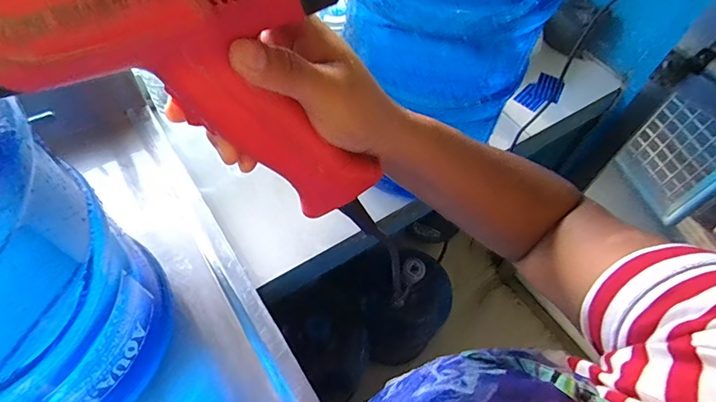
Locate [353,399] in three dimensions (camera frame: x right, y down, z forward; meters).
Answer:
(-0.012, 0.517, 1.107)

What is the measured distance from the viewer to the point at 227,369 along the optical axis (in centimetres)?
52.4

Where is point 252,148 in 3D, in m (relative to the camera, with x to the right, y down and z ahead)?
(-0.059, -0.029, 0.237)

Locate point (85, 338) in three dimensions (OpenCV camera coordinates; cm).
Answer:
(-25.2, 12.7, 39.4)

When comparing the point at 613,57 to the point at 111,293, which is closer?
the point at 111,293

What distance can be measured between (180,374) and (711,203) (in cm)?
188.3

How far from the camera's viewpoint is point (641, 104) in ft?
2.804

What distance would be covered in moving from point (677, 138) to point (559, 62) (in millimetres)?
946

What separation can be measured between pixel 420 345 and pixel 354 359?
0.185m

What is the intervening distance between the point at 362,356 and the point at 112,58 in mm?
1048

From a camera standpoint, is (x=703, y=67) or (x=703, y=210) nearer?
(x=703, y=67)

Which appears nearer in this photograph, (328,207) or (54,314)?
(328,207)

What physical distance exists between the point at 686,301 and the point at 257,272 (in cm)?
52.8

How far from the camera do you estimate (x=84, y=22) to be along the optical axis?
0.525 ft

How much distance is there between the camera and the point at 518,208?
1.128 feet

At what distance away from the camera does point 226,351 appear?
21.06 inches

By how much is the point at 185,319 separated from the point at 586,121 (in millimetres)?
891

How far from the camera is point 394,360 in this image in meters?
1.165

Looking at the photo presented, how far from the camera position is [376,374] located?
113.7 centimetres

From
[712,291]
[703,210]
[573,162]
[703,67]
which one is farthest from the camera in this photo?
[703,210]

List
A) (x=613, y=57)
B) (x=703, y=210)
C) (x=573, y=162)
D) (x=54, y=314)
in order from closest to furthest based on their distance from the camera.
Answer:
(x=54, y=314)
(x=613, y=57)
(x=573, y=162)
(x=703, y=210)

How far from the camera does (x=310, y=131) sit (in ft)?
0.784

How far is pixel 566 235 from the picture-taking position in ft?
1.101
